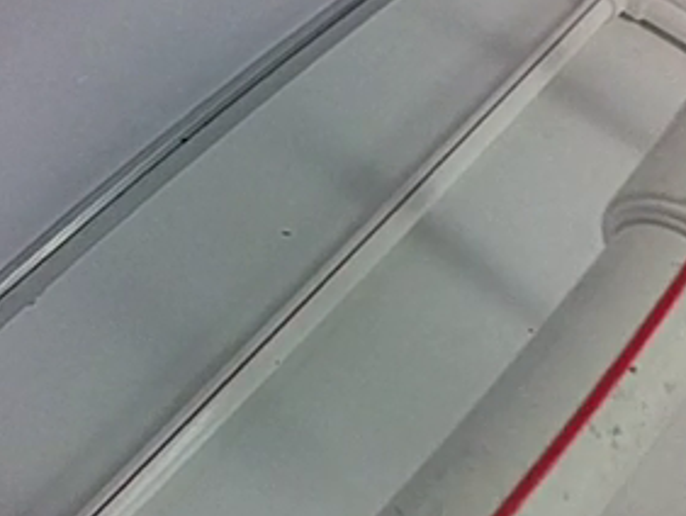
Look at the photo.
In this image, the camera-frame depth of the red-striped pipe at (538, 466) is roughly 112 mm.
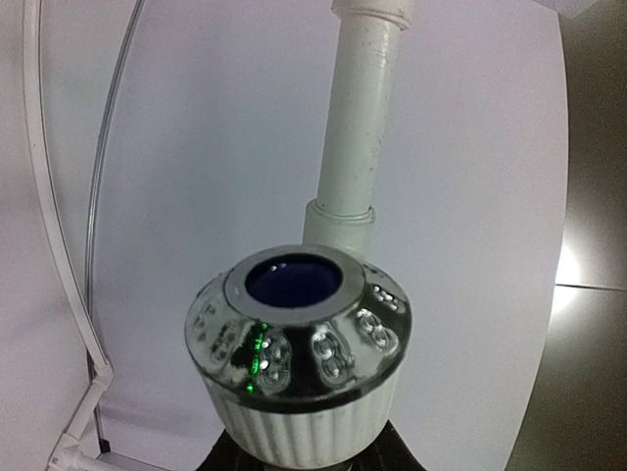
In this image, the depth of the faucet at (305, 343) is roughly 56 mm.
